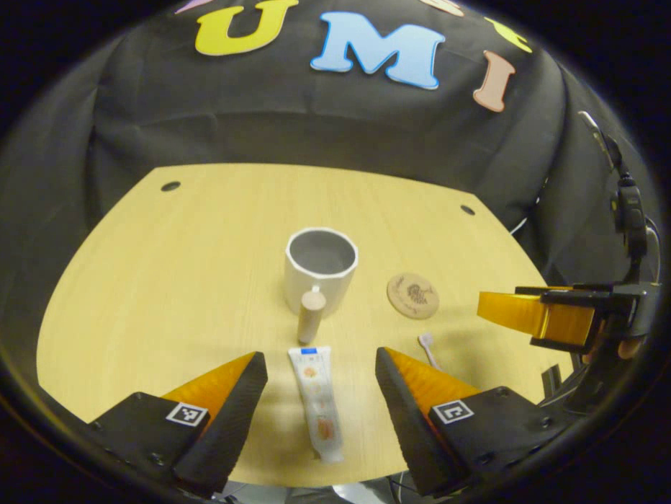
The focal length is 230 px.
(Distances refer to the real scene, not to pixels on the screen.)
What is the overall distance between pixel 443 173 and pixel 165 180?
1.015 meters

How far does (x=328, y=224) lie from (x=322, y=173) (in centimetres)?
32.8

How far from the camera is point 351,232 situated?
462mm

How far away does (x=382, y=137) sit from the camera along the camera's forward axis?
2.312 ft

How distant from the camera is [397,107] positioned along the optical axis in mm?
622

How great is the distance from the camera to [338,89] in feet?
1.910

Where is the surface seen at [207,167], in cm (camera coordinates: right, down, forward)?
(-44.1, -33.8, 65.9)

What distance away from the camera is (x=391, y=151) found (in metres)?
0.739

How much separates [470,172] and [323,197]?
0.678 metres

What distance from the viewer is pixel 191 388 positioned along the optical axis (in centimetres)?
8.7

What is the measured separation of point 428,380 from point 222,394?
118 mm

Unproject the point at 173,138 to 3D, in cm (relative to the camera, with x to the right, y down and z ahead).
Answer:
(-61.4, -50.8, 61.2)

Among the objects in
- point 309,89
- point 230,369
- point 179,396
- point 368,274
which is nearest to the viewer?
point 179,396

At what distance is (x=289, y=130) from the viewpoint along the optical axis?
682mm

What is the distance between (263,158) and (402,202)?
0.520m

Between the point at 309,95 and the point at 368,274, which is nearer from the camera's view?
the point at 368,274

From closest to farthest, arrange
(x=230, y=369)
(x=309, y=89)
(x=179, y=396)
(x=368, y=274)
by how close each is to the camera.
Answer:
(x=179, y=396)
(x=230, y=369)
(x=368, y=274)
(x=309, y=89)

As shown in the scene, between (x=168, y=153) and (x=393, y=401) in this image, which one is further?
(x=168, y=153)

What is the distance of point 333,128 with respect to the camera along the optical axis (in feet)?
2.244

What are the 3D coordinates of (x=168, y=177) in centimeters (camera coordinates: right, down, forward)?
(-55.4, -28.7, 57.6)

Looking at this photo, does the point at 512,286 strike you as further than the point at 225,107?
No

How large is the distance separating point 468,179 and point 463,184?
0.111 feet

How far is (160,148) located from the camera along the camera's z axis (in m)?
0.622
